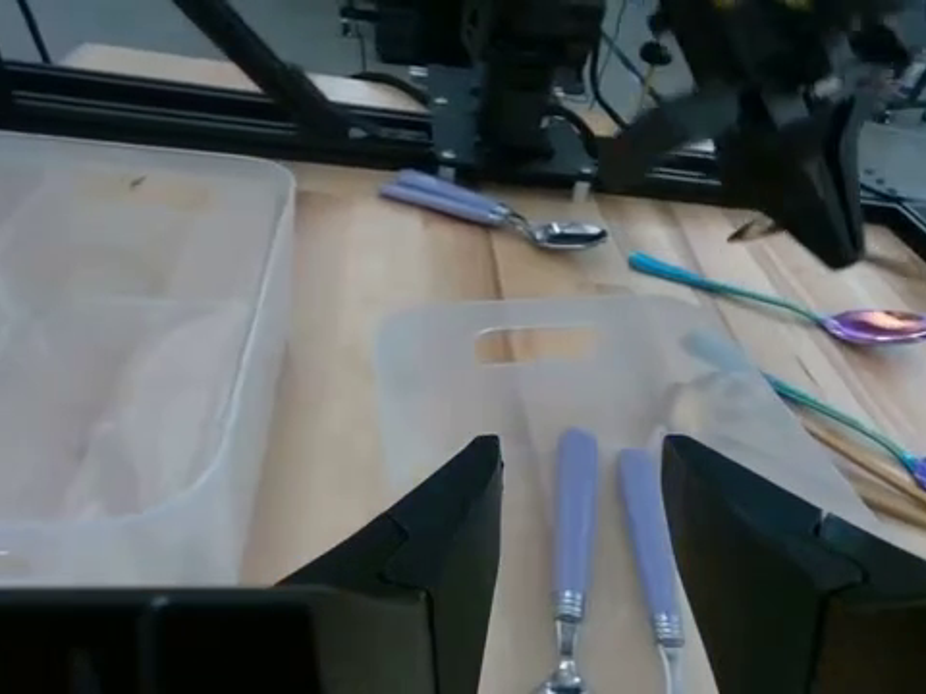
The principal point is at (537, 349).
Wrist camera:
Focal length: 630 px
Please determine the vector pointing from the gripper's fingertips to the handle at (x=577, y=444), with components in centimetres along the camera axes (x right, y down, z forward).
(1.1, 2.6, 19.0)

